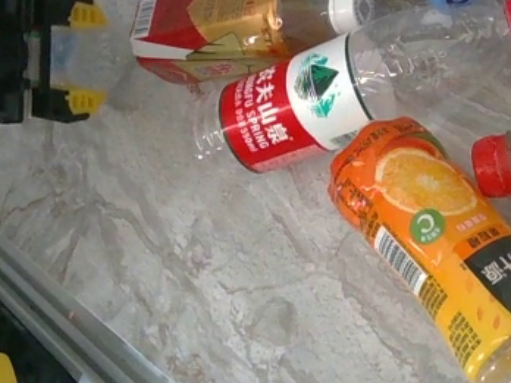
Input: Suppose the picture is shown in a mirror. Does the orange juice bottle at (455,248) then appear on the left? Format: JSON
Output: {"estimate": "yes"}
Input: An arm moving in from the image's left side grabs the first object it reaches horizontally. Which is it, the amber tea bottle at (232,22) or the orange juice bottle at (455,248)? Format: JSON
Output: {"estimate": "the amber tea bottle"}
Input: If the photo were rotated 90 degrees clockwise, which would be further left: the amber tea bottle at (232,22) or the orange juice bottle at (455,248)? Format: JSON
Output: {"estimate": "the orange juice bottle"}
Input: If a depth image from this camera shows near things brighter, would the orange juice bottle at (455,248) appear darker than the amber tea bottle at (232,22)? Format: JSON
Output: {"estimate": "no"}
